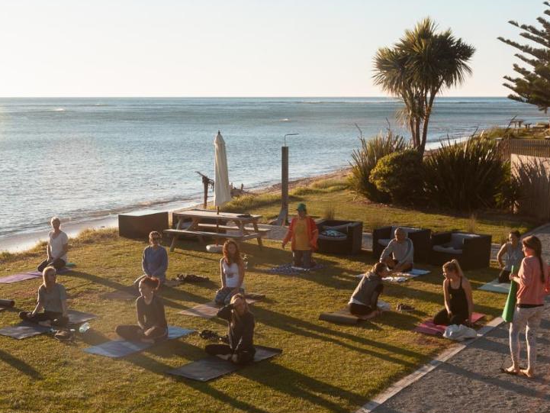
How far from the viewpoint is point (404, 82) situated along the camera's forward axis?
2989cm

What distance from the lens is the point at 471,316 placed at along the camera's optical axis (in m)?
11.3

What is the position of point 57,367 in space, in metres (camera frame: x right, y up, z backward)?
(-2.56, -1.90, -9.59)

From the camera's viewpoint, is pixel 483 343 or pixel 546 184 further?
pixel 546 184

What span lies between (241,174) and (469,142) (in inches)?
1058

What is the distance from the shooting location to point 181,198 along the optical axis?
36.6m

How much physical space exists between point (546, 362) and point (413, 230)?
6.36 meters

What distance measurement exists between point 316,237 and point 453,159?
848cm

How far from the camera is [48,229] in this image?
27.8m

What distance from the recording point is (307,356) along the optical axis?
10211 mm

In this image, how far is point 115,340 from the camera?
1071 cm

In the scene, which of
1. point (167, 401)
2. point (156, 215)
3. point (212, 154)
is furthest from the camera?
point (212, 154)

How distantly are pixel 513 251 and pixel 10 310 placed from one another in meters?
7.90

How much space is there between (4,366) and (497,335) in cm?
637

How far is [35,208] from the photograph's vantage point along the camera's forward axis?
3402 cm

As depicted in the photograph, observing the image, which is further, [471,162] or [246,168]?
[246,168]

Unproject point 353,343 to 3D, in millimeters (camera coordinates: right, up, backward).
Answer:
(1005, -1771, -10839)

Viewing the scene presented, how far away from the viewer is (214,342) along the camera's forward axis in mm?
10542

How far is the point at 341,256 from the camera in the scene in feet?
55.8

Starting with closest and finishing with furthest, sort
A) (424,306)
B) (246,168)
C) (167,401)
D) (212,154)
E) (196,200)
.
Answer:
(167,401)
(424,306)
(196,200)
(246,168)
(212,154)

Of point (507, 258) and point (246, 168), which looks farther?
point (246, 168)

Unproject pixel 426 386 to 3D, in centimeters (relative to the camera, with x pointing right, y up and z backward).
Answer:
(164, -196, -922)

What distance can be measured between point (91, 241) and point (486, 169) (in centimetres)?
1057
